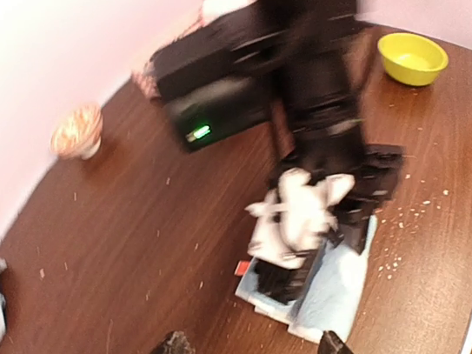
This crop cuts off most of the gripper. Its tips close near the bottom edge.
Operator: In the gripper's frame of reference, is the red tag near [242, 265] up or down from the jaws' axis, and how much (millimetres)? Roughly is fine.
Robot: 111 down
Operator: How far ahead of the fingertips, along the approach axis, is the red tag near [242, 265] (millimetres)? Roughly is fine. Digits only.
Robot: 190
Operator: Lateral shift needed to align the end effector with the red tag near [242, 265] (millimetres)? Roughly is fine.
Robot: 8 left
